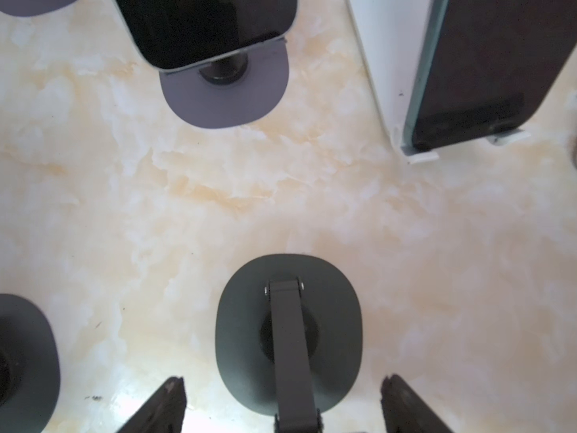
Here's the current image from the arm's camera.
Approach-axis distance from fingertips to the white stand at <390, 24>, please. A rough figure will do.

approximately 15 centimetres

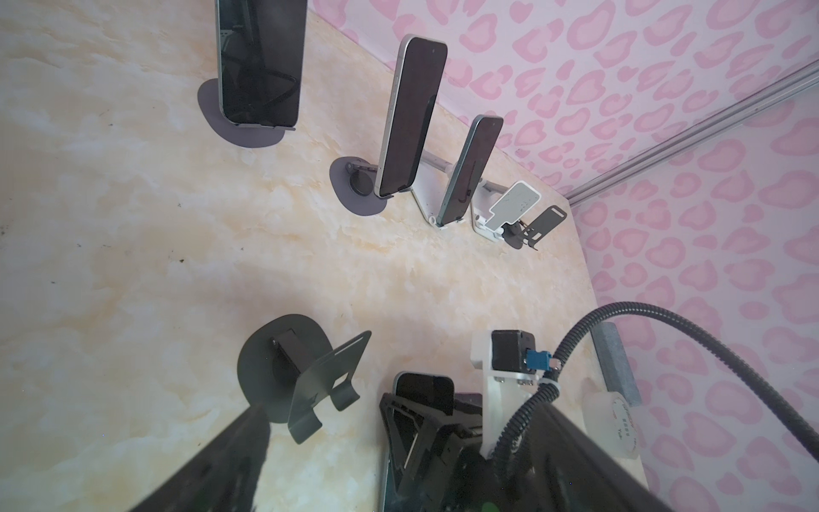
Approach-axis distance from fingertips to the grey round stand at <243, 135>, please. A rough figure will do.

approximately 27 centimetres

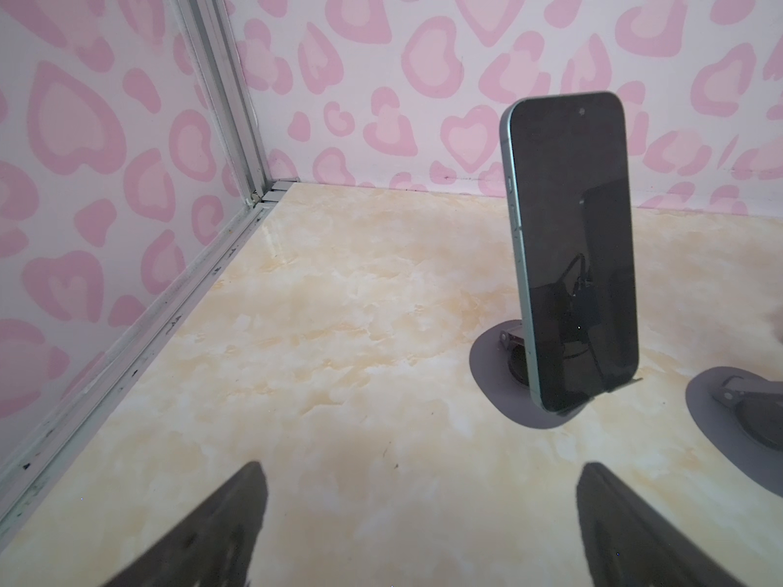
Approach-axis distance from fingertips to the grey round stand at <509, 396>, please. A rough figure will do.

approximately 11 centimetres

